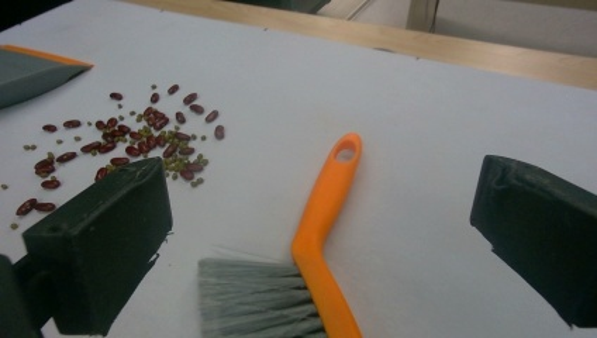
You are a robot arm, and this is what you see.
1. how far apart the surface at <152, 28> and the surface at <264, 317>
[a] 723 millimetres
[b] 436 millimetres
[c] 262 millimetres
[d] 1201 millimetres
b
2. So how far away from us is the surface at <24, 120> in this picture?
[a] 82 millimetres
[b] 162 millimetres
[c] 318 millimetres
c
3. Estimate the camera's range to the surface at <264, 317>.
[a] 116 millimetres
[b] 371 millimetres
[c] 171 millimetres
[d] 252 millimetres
c
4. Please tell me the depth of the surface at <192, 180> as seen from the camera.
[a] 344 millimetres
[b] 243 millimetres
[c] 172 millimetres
b
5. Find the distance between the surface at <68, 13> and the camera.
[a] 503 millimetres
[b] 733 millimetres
a
